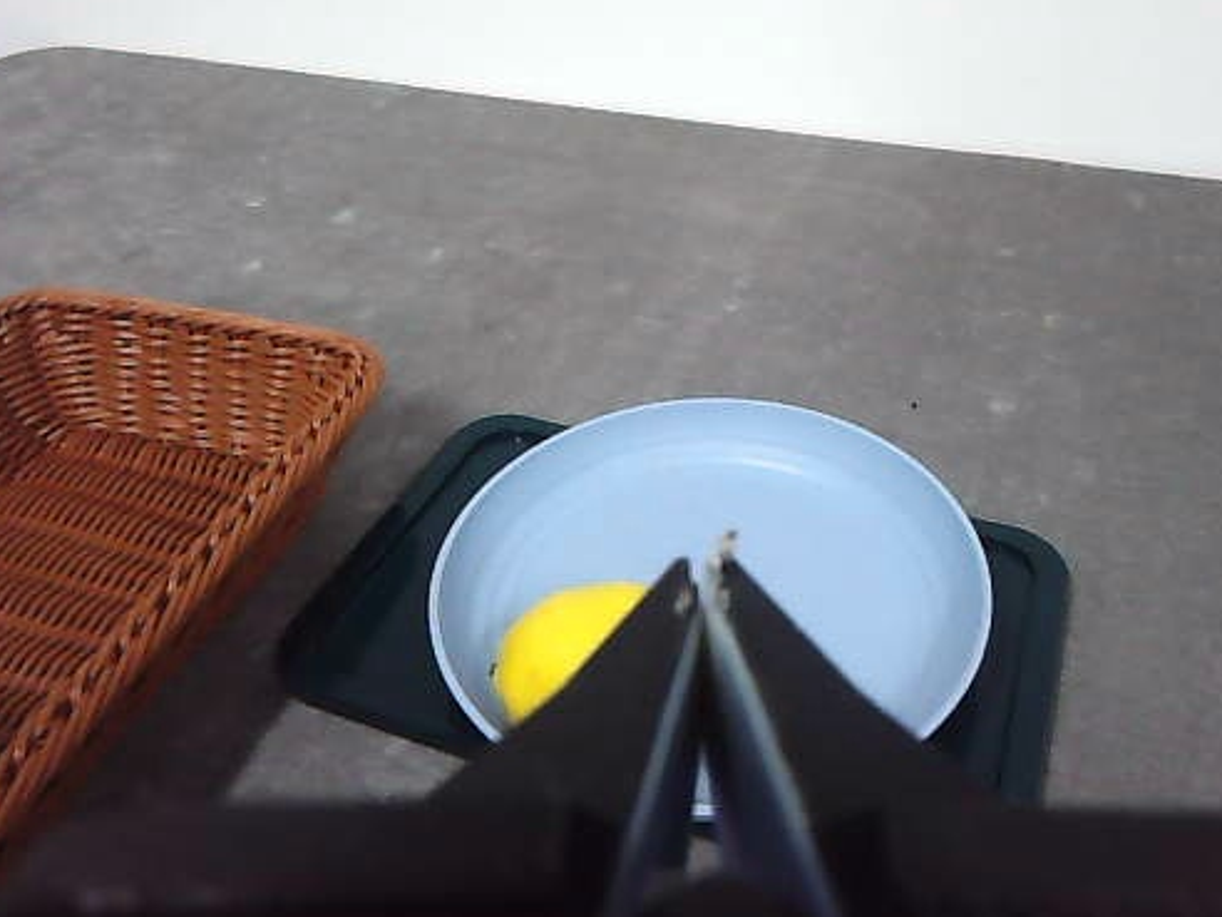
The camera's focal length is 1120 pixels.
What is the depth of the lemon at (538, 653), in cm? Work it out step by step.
True size ≈ 4.9 cm
Endpoints: (499, 694), (611, 581)
Size in the image = √((611 − 499)² + (694 − 581)²) = 159 px
Depth = focal length × true size ÷ size in the image = 1120 × 4.9 ÷ 159 = 34.5 cm
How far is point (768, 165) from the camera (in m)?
0.75
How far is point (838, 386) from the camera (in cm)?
54.5
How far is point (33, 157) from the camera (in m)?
0.77
